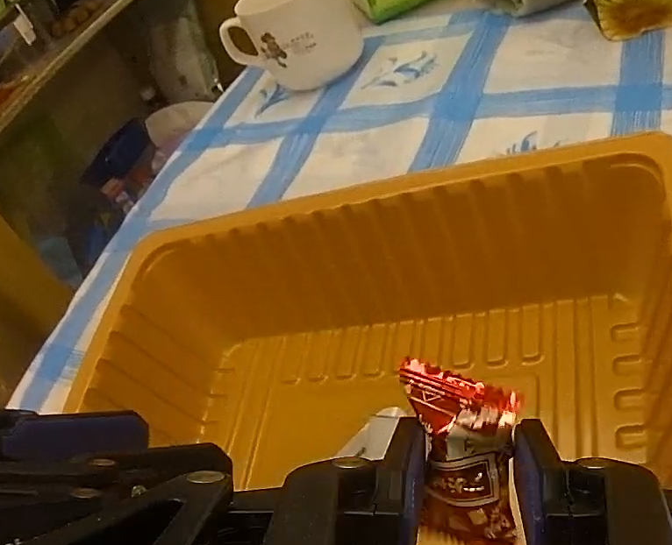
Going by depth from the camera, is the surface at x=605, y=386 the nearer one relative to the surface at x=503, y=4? Yes
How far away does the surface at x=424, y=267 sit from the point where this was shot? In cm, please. 29.4
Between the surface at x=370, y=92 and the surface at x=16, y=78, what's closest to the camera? surface at x=370, y=92
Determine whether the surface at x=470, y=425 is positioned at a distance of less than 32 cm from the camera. Yes
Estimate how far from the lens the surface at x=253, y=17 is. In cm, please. 47.1
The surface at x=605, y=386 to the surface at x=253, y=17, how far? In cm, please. 37.2
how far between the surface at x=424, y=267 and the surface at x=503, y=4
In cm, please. 29.2
